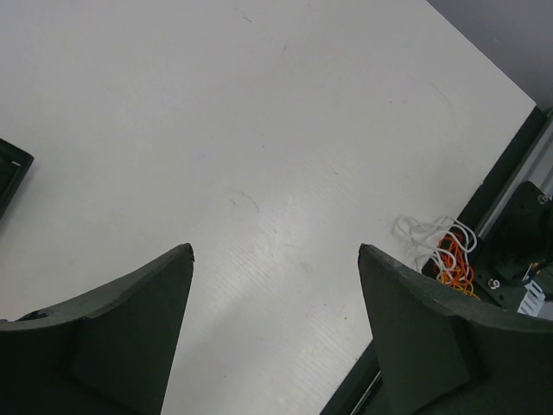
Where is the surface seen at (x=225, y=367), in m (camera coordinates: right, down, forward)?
(-0.057, 0.163, 0.358)

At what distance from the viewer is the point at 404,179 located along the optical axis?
1.554 ft

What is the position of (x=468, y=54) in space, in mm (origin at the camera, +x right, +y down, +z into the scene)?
(323, -268, 569)

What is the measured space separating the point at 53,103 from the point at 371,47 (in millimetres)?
447

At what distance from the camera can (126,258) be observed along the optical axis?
14.30 inches

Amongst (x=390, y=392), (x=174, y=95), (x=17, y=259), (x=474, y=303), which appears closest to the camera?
(x=474, y=303)

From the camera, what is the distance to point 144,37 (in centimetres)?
43.9

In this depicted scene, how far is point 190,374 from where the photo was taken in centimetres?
34.9

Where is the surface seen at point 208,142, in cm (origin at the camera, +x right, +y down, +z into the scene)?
(-8.7, -8.8, 42.1)

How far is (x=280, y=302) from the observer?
390mm

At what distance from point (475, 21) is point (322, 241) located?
509 mm

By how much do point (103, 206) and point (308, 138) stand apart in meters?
0.265

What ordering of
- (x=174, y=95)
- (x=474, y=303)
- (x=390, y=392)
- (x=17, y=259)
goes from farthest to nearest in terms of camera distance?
(x=174, y=95) > (x=17, y=259) > (x=390, y=392) > (x=474, y=303)

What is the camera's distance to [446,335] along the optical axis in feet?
0.241

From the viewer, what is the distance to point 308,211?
1.402 feet

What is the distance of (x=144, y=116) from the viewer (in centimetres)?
41.0

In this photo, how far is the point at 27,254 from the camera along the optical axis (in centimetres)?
34.2

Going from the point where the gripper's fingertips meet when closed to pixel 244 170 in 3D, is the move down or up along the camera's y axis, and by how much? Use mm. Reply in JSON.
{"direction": "up", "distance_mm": 69}

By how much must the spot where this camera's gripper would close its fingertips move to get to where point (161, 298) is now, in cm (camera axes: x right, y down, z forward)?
(-3.7, 1.1, -3.8)

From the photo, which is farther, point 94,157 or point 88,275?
point 94,157

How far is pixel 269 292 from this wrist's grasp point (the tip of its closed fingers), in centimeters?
25.1

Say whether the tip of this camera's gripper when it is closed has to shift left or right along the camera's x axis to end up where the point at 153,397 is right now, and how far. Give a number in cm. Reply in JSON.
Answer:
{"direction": "left", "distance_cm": 3.8}

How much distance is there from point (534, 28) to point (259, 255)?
23.01 inches

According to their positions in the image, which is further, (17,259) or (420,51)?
(420,51)

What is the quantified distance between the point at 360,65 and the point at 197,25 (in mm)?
243

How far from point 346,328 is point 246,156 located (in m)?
0.242
